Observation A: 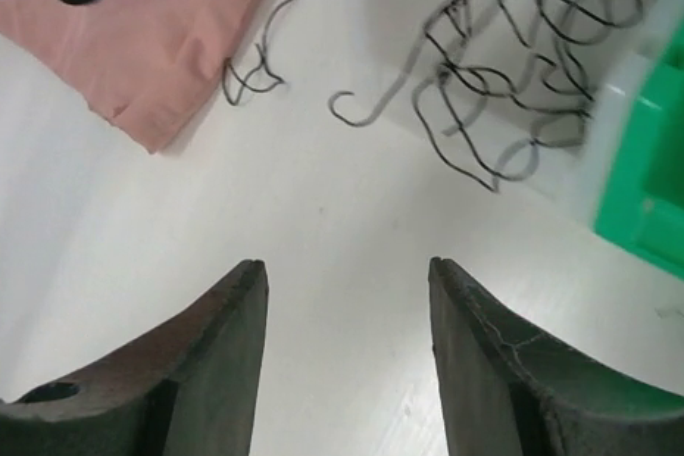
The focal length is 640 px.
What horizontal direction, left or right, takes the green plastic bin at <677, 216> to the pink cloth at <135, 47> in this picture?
left

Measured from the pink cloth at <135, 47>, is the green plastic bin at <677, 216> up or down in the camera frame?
down

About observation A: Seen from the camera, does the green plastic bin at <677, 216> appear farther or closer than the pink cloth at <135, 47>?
closer

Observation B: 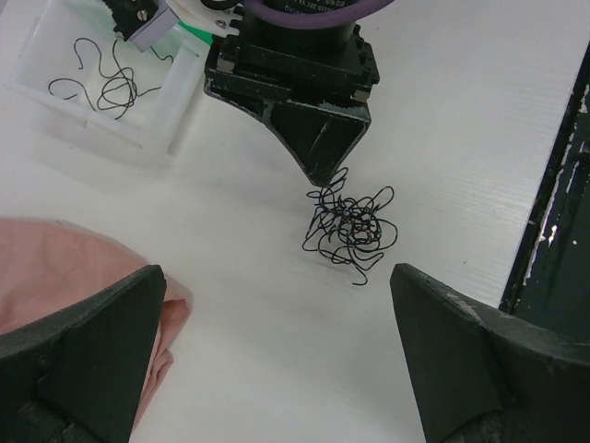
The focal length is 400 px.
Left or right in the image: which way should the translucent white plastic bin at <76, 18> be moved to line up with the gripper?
right

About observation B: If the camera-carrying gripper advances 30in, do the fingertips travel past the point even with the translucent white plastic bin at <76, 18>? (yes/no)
yes

